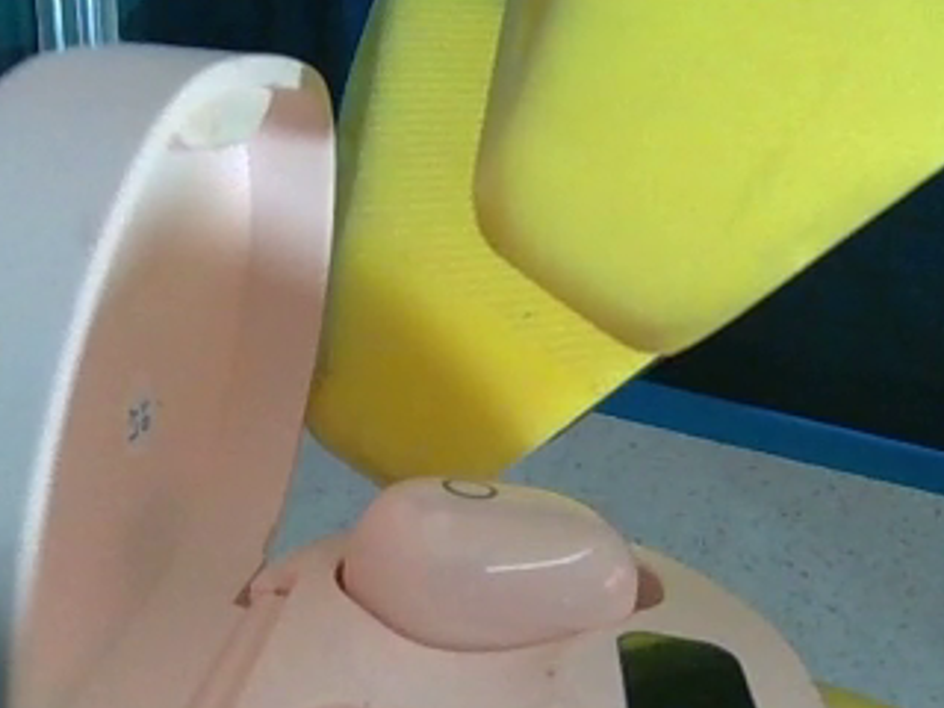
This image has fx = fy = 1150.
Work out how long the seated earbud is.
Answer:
20 millimetres
